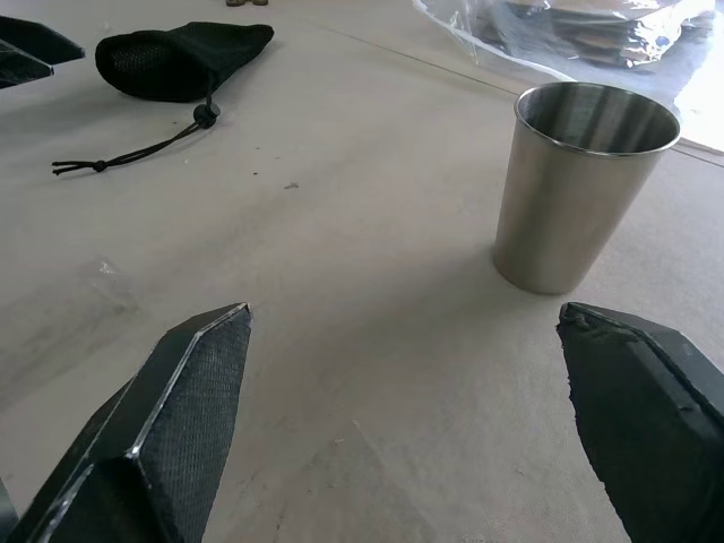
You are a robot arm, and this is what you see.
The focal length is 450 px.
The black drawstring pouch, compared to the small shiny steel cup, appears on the left side in the image.
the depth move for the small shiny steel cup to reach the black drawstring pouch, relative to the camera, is farther
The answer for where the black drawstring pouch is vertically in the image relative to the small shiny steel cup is up.
